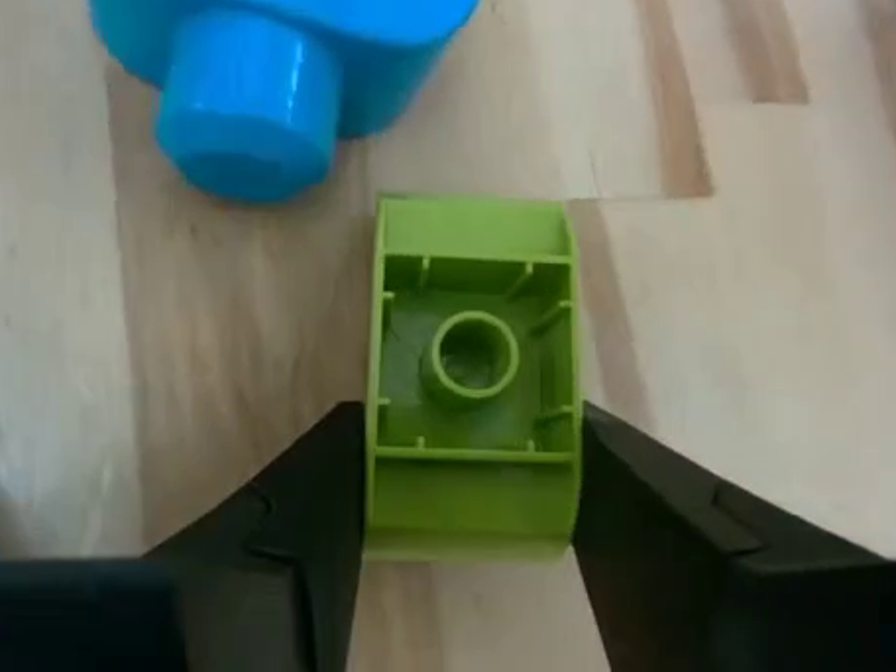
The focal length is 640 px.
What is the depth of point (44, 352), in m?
0.099
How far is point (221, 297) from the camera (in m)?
0.110
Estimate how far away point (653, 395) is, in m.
0.137
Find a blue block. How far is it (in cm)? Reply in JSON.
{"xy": [285, 52], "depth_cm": 9.1}
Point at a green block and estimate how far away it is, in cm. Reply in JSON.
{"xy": [474, 393], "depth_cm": 9.4}
